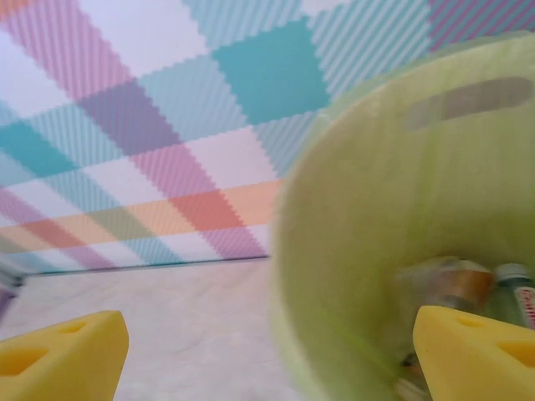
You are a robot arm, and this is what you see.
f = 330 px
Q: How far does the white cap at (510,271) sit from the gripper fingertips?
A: That's about 37.0 cm.
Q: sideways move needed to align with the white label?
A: 25.9 cm to the right.
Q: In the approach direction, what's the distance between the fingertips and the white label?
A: About 18.5 cm along the axis.
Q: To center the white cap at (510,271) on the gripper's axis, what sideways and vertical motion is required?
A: You'd move 26.3 cm to the right and 14.9 cm down.
